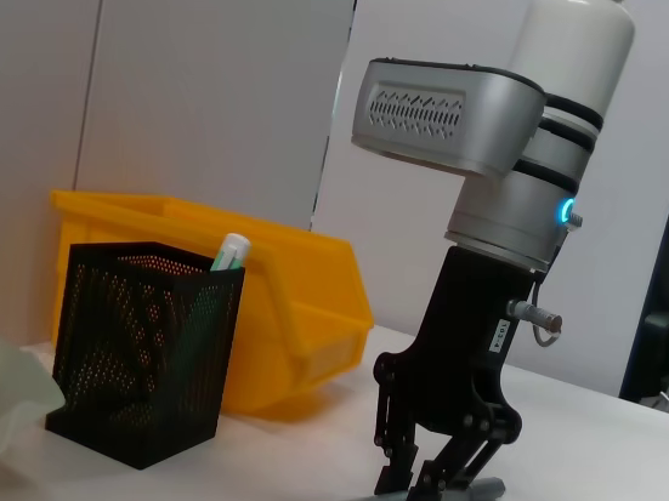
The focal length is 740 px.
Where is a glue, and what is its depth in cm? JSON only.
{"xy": [232, 249], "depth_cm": 43.6}
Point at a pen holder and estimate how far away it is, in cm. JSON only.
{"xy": [143, 347], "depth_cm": 39.7}
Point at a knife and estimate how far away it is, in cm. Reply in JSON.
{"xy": [477, 494], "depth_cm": 44.3}
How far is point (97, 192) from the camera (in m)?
0.594
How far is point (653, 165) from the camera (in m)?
0.813
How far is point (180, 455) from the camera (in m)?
0.430
